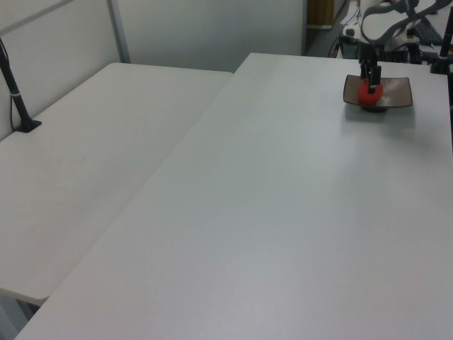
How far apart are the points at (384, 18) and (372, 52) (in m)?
0.209
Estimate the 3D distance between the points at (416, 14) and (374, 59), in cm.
28.1
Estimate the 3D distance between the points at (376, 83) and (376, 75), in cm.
2.8
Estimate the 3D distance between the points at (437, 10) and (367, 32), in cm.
18.3
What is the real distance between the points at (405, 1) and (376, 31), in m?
0.105
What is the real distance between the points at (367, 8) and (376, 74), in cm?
20.5
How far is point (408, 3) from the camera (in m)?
1.045
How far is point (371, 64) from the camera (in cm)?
133.5
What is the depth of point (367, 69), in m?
1.357
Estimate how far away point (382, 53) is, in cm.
132.3
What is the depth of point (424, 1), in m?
1.016
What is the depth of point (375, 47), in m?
1.310
